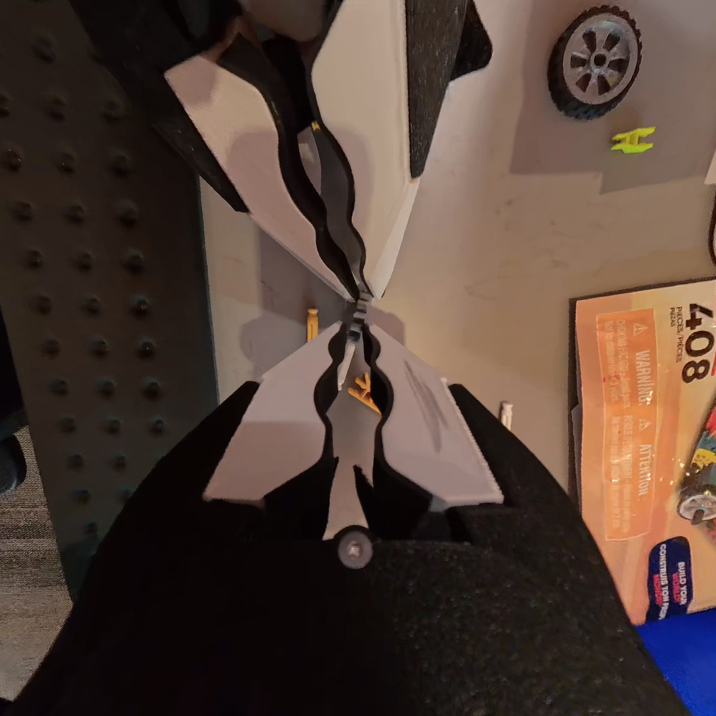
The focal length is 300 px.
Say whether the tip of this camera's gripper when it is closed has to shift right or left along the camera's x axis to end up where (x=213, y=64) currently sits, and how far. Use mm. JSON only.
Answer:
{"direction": "left", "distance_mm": 38}

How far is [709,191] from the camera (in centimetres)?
17.3

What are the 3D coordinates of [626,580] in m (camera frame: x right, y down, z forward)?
(0.183, 0.152, 0.205)

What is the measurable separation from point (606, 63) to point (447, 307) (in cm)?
14.2

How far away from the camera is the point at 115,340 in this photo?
0.15m

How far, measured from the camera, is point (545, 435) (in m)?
0.20

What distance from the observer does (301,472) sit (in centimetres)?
6.8

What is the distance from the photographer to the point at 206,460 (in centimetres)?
7.1

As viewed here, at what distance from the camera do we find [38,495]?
965mm

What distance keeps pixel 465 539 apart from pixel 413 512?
0.046 feet

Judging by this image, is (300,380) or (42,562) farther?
(42,562)

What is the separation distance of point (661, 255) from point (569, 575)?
0.709 ft

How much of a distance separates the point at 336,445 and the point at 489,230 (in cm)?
15.9

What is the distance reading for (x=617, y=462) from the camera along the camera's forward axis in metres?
0.19

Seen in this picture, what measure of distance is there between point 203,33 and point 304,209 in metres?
0.05

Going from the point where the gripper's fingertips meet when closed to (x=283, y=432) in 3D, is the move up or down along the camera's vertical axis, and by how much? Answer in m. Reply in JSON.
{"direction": "down", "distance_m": 0.034}

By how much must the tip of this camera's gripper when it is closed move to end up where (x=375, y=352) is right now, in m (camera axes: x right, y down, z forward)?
(0.007, 0.013, -0.030)

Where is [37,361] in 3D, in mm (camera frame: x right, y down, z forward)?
(-165, 2, 155)

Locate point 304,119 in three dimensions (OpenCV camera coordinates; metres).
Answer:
(-0.022, -0.096, 0.121)

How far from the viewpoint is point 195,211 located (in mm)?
157

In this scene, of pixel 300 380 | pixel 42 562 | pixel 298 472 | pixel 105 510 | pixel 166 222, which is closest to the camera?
pixel 298 472

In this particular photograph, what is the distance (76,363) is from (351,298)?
14.7cm

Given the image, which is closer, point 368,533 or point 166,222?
point 166,222

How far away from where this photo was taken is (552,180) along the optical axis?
0.552ft

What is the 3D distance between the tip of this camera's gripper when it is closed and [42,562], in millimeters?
1539

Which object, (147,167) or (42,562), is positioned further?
(42,562)

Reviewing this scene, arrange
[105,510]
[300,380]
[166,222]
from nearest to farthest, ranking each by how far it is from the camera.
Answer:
1. [300,380]
2. [166,222]
3. [105,510]
